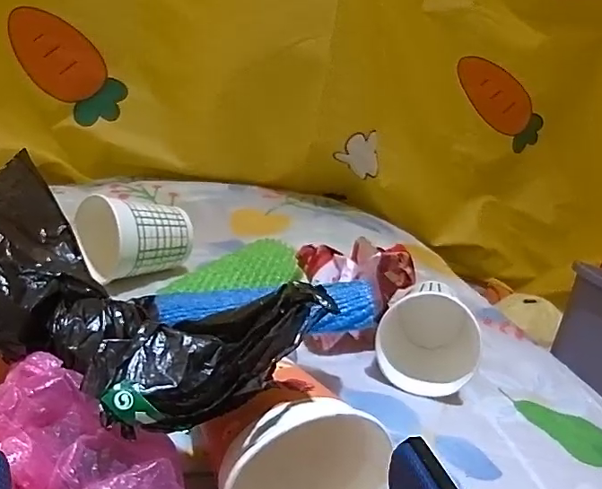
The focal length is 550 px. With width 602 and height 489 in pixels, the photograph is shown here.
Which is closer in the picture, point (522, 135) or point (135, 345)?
point (135, 345)

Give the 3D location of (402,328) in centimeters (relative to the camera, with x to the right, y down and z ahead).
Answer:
(6.6, 5.3, 34.7)

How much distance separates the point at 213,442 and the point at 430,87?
59.9cm

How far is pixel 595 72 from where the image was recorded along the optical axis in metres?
0.71

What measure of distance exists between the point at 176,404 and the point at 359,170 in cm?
49.9

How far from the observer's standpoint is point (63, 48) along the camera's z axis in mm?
536

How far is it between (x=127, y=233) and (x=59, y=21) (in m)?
0.31

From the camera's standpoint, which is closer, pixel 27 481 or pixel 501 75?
pixel 27 481

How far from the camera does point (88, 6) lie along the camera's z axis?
527 millimetres

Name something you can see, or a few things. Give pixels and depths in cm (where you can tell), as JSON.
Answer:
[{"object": "crumpled black bag", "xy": [118, 330], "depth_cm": 18.9}, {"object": "orange-printed paper cup", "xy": [302, 483], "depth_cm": 19.4}, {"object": "blue-green knitted cloth", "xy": [253, 294]}, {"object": "yellow carrot curtain", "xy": [298, 7], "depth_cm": 51.9}, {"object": "red wrapper", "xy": [388, 267], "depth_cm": 36.3}, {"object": "pink bag", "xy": [82, 483], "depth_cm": 15.3}]

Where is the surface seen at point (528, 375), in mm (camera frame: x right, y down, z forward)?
(186, 98, 402)

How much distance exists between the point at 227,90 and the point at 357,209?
0.21 m

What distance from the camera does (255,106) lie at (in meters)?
0.58

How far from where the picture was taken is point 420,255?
576 millimetres

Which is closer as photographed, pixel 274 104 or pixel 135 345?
pixel 135 345

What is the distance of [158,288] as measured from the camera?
0.40 meters

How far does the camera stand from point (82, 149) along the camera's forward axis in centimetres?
58.7

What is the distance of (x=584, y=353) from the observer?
422 mm
